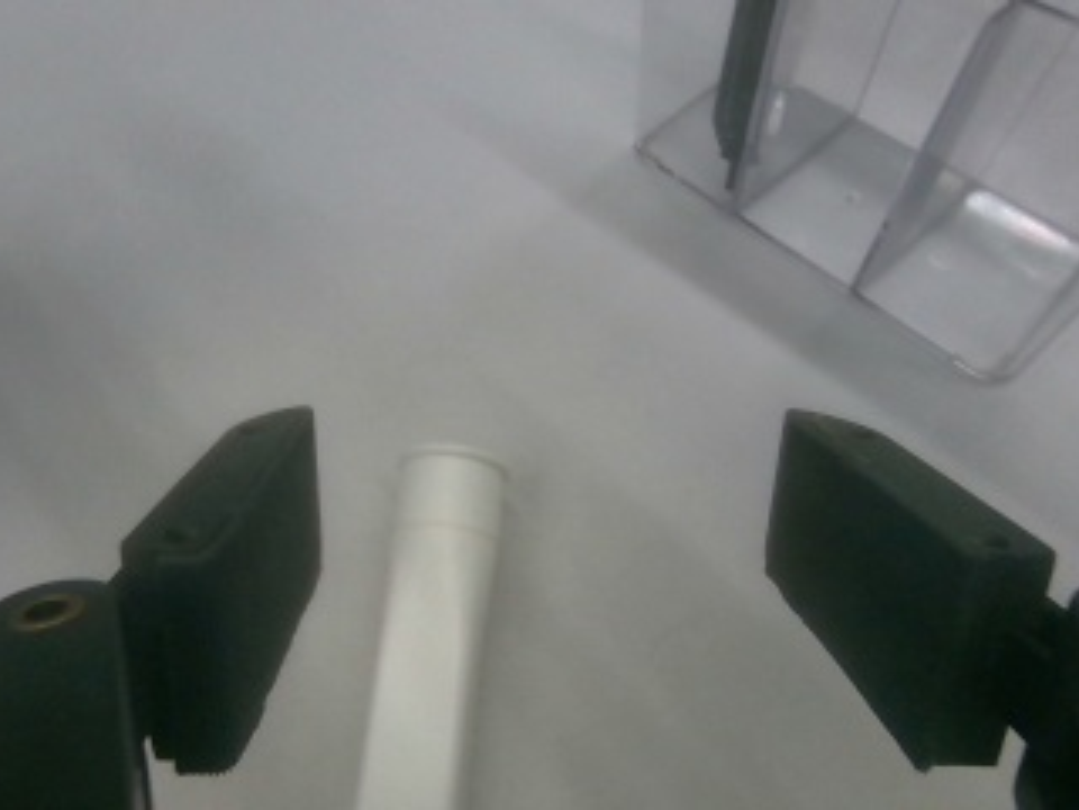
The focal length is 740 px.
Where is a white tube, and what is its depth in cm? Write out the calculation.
Location: (440, 642)
Edge pixels: (383, 625), (480, 638)
Span in pixels = √((480 - 383)² + (638 - 625)²) = 98 px
Physical span ≈ 2.0 cm
Depth = focal length · physical span / span in pixels = 740 · 2.0 / 98 = 15.1 cm
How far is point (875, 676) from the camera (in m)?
0.079
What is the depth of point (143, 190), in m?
0.254
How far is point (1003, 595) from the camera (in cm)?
6.6
